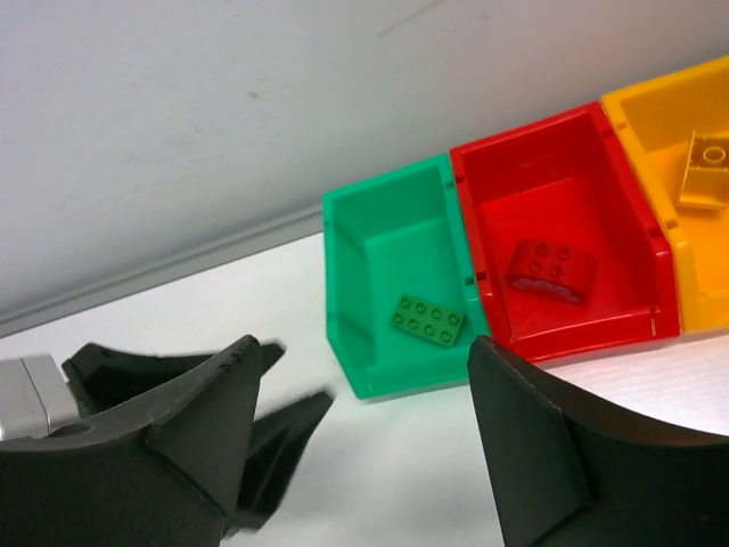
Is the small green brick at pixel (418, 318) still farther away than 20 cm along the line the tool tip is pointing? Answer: no
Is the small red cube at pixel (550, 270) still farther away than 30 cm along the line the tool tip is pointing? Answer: no
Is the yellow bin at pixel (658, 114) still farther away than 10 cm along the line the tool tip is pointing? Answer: yes
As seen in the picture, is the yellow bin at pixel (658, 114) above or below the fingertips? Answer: above
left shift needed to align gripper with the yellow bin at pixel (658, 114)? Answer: no
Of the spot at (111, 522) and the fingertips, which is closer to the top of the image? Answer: the fingertips
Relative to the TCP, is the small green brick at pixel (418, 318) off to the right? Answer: yes
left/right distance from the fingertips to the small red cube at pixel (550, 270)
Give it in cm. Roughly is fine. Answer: right 14 cm
